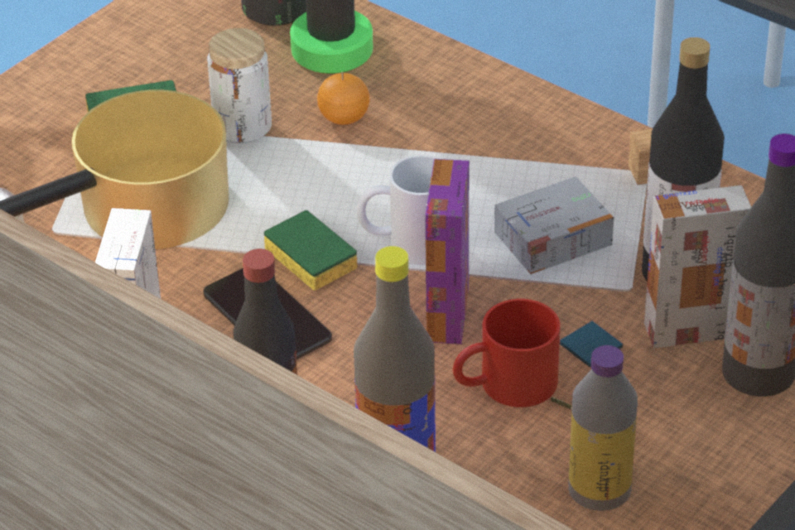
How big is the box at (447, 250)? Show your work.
Actual size ≈ 19.8 cm
Edges: (447, 159), (447, 343)
Size in the image = 343 − 159 = 184 px
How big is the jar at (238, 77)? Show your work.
Actual size ≈ 13.4 cm
Edges: (234, 28), (244, 143)
Size in the image = √((244 − 234)² + (143 − 28)²) = 115 px
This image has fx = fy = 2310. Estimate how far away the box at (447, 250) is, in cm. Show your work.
Distance from the camera = focal length × actual size / size in the image = 2310 × 19.8 / 184 = 248.6 cm
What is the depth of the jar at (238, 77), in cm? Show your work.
Distance from the camera = focal length × actual size / size in the image = 2310 × 13.4 / 115 = 269.2 cm
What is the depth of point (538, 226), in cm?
251.2
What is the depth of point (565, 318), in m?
2.47
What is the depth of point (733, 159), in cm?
380.9
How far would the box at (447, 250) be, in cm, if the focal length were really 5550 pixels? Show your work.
Distance from the camera = focal length × actual size / size in the image = 5550 × 19.8 / 184 = 597.2 cm
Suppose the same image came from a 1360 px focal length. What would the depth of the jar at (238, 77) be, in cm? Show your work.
Distance from the camera = focal length × actual size / size in the image = 1360 × 13.4 / 115 = 158.5 cm
